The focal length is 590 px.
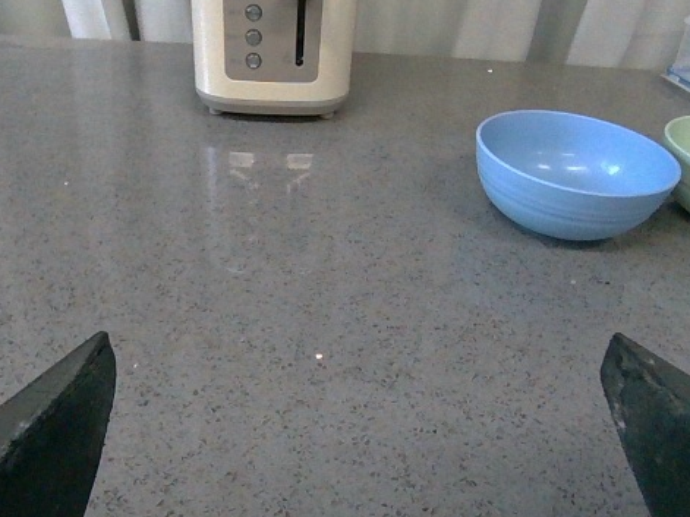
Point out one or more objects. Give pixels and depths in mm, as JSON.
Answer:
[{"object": "blue bowl", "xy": [576, 172], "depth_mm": 474}]

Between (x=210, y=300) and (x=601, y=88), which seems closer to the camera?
(x=210, y=300)

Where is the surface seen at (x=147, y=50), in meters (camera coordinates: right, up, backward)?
(-0.251, 0.265, -0.714)

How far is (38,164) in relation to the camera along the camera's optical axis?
453 millimetres

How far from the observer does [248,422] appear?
0.871 ft

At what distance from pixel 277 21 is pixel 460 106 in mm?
236

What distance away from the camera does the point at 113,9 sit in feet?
2.33

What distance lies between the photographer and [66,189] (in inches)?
16.73

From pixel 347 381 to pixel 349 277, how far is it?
88 mm

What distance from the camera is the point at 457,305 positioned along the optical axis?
354 millimetres

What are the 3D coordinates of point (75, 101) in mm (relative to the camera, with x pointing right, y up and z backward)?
(-275, 160, -568)

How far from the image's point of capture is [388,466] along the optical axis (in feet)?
0.83

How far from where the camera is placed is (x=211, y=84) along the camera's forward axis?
1.719 feet

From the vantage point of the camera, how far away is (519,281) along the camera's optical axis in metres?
0.38

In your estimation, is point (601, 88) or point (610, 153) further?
point (601, 88)

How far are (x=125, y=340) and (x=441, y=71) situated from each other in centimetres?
56.4

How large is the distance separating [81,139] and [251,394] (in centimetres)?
33.5

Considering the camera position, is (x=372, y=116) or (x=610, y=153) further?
(x=372, y=116)
